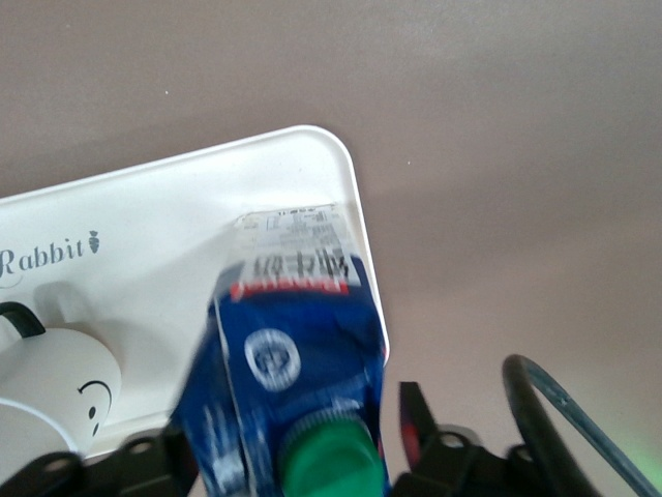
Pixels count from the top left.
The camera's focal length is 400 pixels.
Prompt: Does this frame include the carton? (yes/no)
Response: Yes.

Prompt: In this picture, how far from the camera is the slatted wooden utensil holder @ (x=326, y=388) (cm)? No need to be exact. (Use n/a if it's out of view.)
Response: n/a

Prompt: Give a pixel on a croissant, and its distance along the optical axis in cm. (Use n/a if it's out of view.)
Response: n/a

